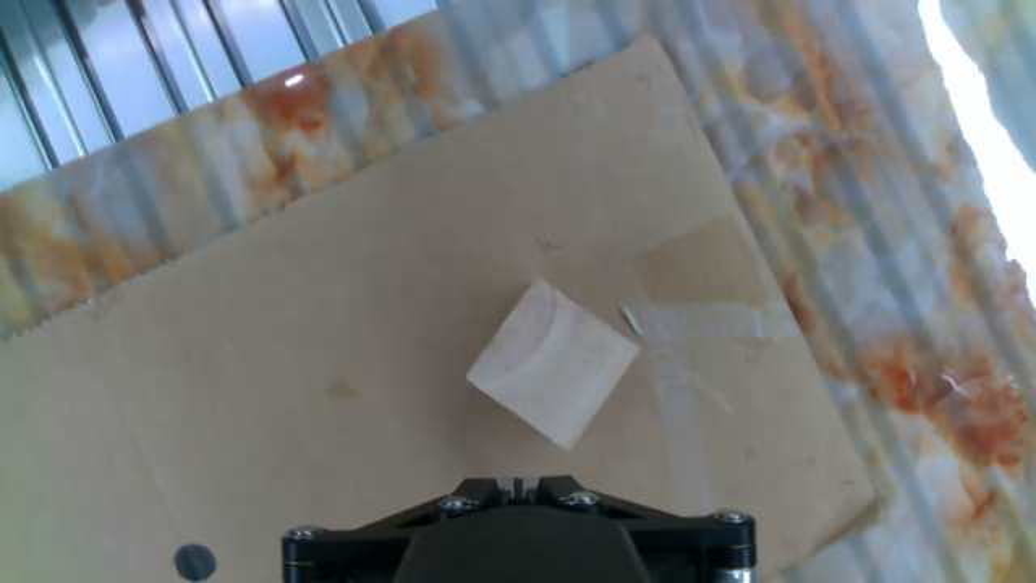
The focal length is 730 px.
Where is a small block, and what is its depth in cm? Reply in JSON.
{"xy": [556, 358], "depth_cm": 33.7}
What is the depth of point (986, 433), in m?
0.402
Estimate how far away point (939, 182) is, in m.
0.405
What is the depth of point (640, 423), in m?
0.398
